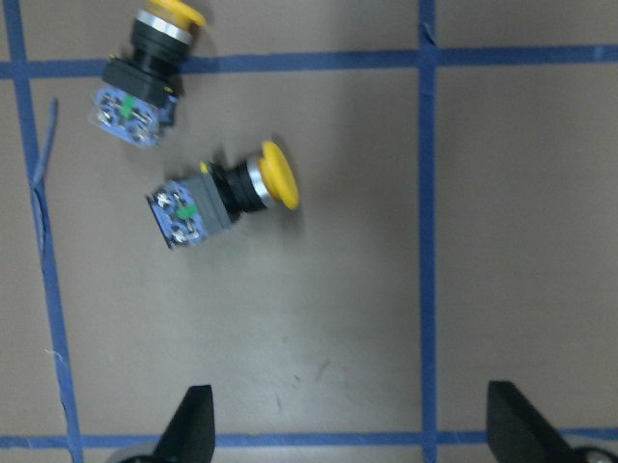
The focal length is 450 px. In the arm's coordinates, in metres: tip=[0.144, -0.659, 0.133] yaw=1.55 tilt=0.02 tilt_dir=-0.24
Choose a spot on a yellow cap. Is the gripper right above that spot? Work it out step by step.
Yellow cap: pixel (275, 171)
Spot straight below the gripper: (333, 295)
Error right in the picture ≈ -0.032 m
Error up in the picture ≈ 0.080 m
Picture right, in the arm's axes = (cos(yaw), sin(yaw)) = (cos(1.55), sin(1.55)) = (0.021, 1.000)
Picture up, in the arm's axes = (-sin(yaw), cos(yaw)) = (-1.000, 0.021)
Move = error right × picture right + error up × picture up = -0.032 × (0.021, 1.000) + 0.080 × (-1.000, 0.021) = (-0.081, -0.030) m
Target = tip + move = (0.144, -0.659) + (-0.081, -0.030) = (0.063, -0.689) m
Length of the move = √((-0.081)² + (-0.030)²) = 0.086 m
Lined up (within 0.02 m)? 0.086 ≥ 0.02, so no
